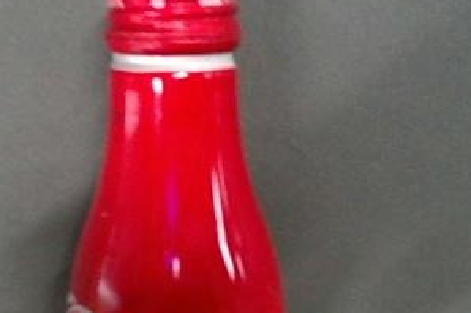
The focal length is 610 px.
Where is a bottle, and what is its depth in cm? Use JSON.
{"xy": [176, 299], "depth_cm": 12.9}
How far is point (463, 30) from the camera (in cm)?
15.6
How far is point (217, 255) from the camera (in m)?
0.133
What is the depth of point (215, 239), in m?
0.133
